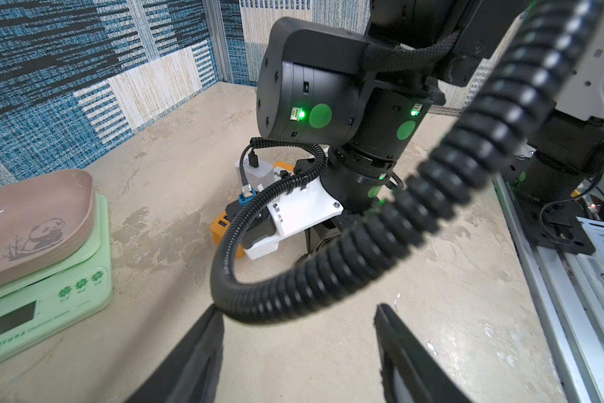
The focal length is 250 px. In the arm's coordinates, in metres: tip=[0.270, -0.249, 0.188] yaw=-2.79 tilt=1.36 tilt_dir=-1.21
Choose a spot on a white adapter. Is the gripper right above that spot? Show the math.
White adapter: at (257, 173)
Where the gripper would land: (302, 315)
Gap right in the picture: about -0.061 m
Gap up in the picture: about 0.206 m
Picture right, in the arm's axes = (cos(yaw), sin(yaw)) = (cos(-2.79), sin(-2.79)) = (-0.939, -0.344)
Picture up, in the arm's axes = (-sin(yaw), cos(yaw)) = (0.344, -0.939)
Move = gap right * picture right + gap up * picture up = -0.061 * (-0.939, -0.344) + 0.206 * (0.344, -0.939) = (0.128, -0.172) m
New position = tip + move = (0.270, -0.249) + (0.128, -0.172) = (0.398, -0.421) m
Length of the move = sqrt(0.128^2 + (-0.172)^2) = 0.214 m
Lined up (within 0.02 m)? 0.214 >= 0.02, so no
